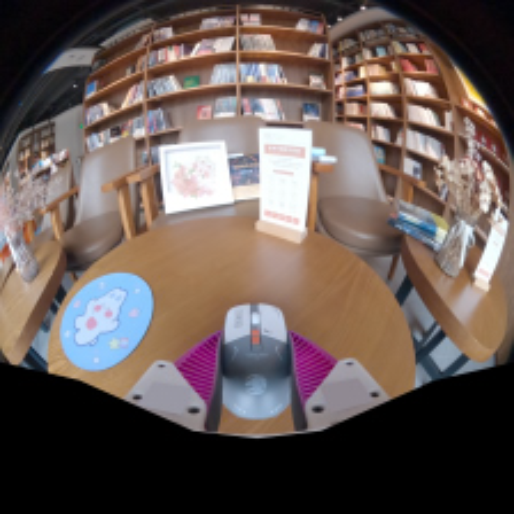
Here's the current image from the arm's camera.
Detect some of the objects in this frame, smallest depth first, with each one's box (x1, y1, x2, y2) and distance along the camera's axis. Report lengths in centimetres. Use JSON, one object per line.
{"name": "white framed floral picture", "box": [158, 140, 234, 213], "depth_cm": 74.3}
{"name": "brown leather chair", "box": [305, 122, 402, 257], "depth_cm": 81.9}
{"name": "brown leather chair", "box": [128, 117, 266, 229], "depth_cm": 84.6}
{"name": "brown leather chair", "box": [44, 138, 138, 271], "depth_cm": 86.4}
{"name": "stack of books", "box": [241, 99, 285, 122], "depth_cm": 139.3}

